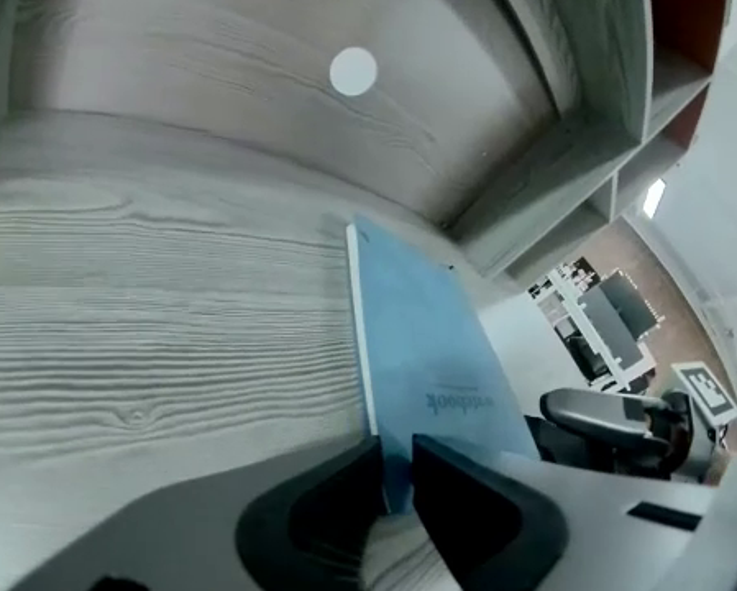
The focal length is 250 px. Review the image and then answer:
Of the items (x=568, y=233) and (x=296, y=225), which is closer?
(x=296, y=225)

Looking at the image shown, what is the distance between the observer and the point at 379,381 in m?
0.131

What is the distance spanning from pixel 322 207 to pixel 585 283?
270.4 centimetres

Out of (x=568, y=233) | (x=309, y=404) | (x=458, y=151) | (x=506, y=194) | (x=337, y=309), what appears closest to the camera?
(x=309, y=404)

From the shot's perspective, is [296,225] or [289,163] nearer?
[296,225]

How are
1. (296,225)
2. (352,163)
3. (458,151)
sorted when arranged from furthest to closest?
(458,151), (352,163), (296,225)

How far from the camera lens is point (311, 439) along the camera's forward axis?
0.095m

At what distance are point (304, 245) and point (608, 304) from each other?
2.630 meters

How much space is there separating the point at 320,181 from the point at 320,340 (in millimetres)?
201

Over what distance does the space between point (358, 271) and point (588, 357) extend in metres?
2.805

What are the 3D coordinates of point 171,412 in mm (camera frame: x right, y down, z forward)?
(-72, 40, 72)

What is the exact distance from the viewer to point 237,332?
10.8 cm

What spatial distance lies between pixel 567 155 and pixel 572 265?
2.475 meters

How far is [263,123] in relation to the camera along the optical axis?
0.216 metres

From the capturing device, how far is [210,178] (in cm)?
16.3

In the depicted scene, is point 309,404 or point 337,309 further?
point 337,309

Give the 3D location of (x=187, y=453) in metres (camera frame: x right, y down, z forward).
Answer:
(-0.064, 0.053, 0.066)

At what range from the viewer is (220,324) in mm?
106

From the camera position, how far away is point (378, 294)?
167 mm

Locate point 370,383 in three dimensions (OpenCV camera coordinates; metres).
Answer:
(0.000, 0.047, 0.128)

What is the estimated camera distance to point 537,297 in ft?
7.083

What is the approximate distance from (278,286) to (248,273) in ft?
0.059

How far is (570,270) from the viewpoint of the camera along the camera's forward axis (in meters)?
2.026
